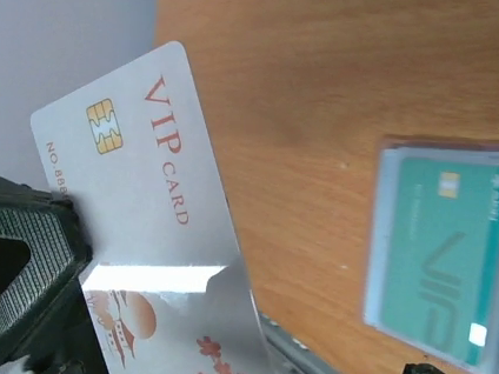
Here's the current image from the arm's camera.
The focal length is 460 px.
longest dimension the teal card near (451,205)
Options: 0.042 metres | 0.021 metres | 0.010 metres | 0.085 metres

0.085 metres

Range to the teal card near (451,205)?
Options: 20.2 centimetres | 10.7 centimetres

20.2 centimetres

